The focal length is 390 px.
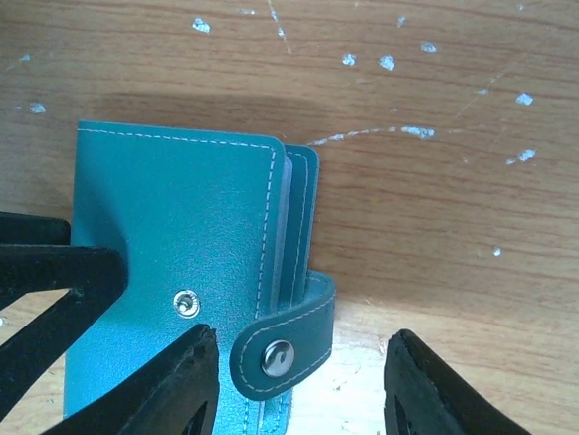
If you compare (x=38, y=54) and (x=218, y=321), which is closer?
(x=218, y=321)

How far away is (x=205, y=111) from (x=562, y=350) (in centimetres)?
14.5

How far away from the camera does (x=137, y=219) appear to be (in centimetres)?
12.1

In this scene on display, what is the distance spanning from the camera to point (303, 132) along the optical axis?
131mm

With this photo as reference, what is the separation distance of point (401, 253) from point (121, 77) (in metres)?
0.115

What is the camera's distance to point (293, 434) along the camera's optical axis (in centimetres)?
14.3

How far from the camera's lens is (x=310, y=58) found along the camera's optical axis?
0.421ft

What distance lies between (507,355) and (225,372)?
9.4 centimetres

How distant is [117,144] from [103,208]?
21 mm

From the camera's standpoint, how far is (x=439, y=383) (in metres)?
0.064

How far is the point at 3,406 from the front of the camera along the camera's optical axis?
0.314 feet

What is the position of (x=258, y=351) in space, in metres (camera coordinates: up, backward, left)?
(-0.034, -0.099, 0.008)

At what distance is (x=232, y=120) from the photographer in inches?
5.28

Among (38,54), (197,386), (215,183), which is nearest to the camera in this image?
(197,386)

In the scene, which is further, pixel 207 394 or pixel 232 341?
pixel 232 341

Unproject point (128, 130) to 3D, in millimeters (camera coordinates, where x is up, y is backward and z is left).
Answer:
(26, -119, 49)

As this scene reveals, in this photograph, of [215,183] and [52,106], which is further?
[52,106]

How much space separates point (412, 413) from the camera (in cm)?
7.3

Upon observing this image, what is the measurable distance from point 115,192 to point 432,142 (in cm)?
10.2

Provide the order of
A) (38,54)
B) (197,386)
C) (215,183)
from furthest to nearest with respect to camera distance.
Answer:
(38,54) > (215,183) > (197,386)

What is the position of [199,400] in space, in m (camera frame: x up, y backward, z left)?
(-0.038, -0.082, 0.019)

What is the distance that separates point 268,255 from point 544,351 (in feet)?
0.324

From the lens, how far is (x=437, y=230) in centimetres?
12.9
